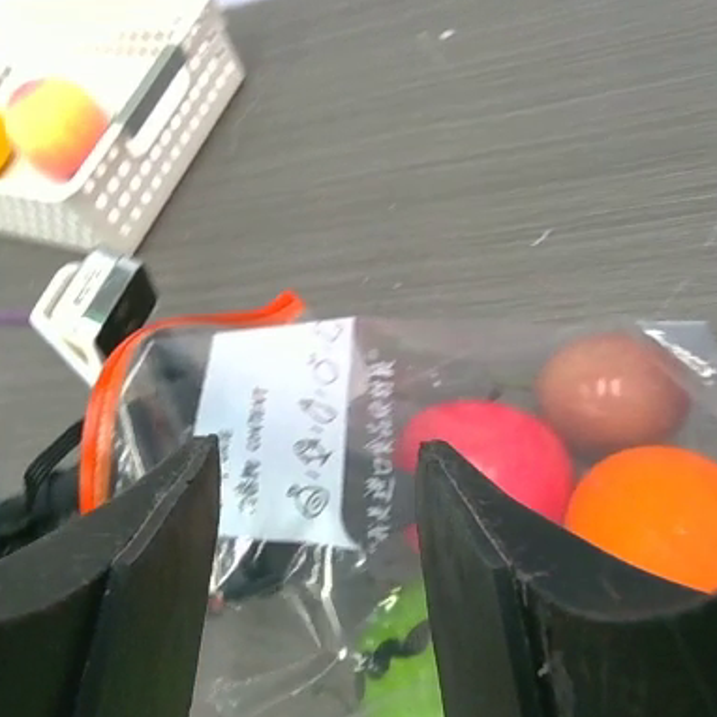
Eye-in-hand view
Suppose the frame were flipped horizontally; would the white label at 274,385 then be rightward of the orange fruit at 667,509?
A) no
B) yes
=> B
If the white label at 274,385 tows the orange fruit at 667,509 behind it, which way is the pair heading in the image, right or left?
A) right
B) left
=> B
